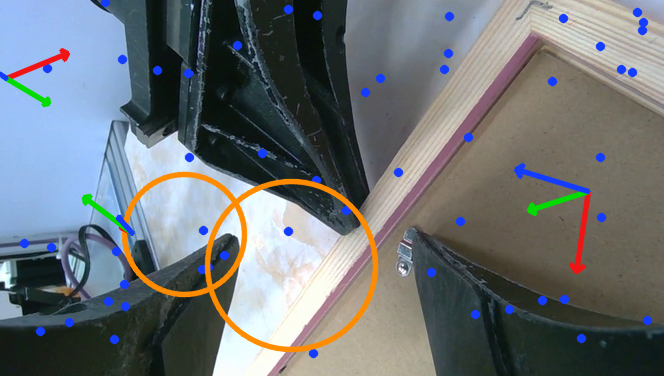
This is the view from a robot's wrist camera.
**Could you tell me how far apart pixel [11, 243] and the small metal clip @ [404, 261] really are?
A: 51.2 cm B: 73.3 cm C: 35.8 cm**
B

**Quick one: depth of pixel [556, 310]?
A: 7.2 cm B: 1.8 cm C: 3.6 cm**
A

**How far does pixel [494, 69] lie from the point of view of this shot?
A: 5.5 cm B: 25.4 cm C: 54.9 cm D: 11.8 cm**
D

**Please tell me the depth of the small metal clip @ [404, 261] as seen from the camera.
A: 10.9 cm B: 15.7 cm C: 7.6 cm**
B

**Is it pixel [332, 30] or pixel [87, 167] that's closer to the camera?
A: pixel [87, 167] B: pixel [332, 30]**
B

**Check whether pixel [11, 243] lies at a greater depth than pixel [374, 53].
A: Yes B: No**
A

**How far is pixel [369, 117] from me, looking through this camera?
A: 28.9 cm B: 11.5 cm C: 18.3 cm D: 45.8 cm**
C

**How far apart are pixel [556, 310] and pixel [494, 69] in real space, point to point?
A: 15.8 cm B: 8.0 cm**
B

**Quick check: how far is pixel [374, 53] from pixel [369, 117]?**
3.2 cm

